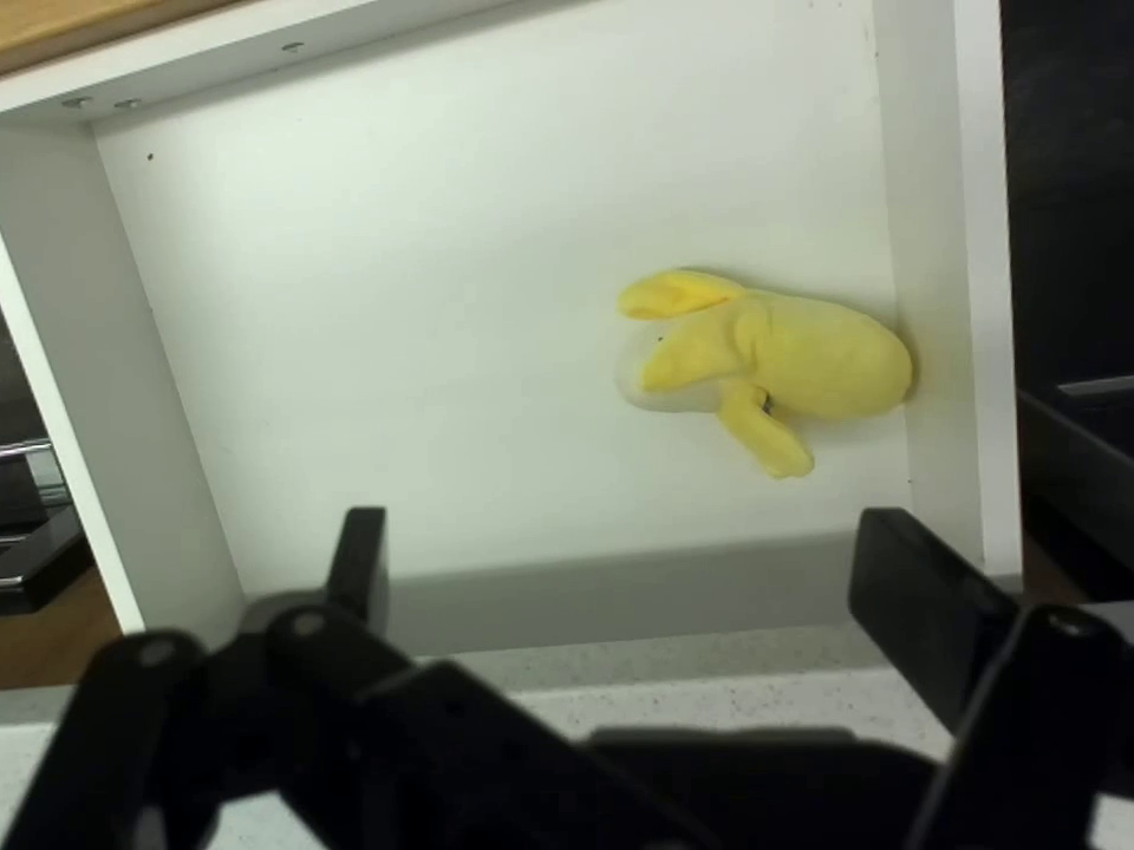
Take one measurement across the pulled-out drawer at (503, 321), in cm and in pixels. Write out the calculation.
Physical size ≈ 39.5 cm
Endpoints: (15, 341), (1009, 301)
Size in pixels = √((1009 − 15)² + (341 − 301)²) = 995 px
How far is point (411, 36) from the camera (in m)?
0.398
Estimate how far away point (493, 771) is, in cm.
8.3
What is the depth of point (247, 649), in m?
0.117
